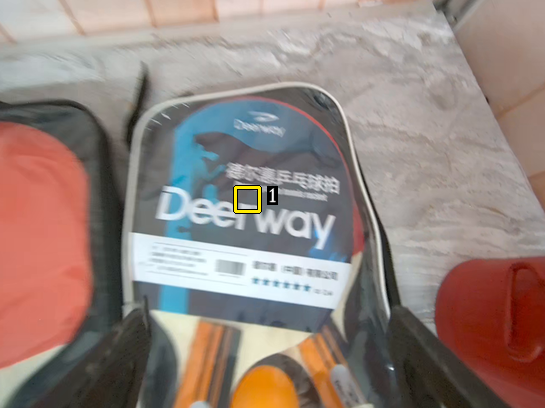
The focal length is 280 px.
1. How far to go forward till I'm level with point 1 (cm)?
about 9.6 cm
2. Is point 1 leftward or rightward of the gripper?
left
